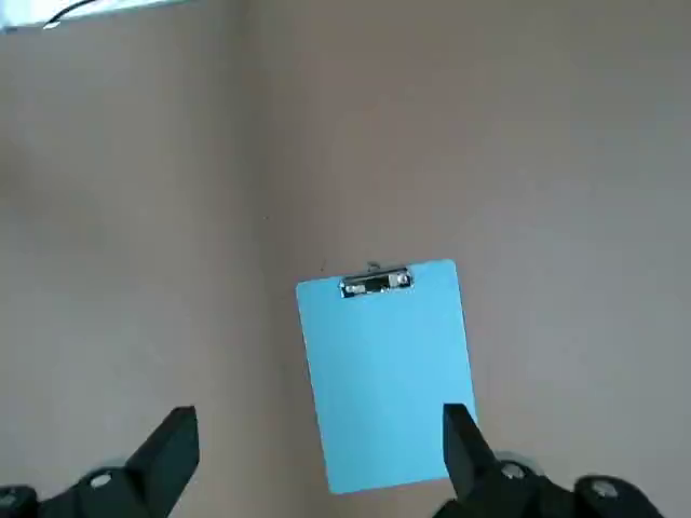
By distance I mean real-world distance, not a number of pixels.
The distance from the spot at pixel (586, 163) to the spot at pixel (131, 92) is 62.0 centimeters.
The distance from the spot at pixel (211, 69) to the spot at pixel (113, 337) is 39.0 centimeters.
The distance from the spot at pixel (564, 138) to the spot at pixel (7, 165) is 75.4 centimeters.
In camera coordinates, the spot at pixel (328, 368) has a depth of 58.1 centimeters.
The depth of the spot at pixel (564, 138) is 55.8 centimeters.
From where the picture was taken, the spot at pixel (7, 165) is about 56.4 centimeters away.
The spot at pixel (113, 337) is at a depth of 57.7 centimeters.
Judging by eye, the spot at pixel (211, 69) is 55.5 centimeters from the camera.
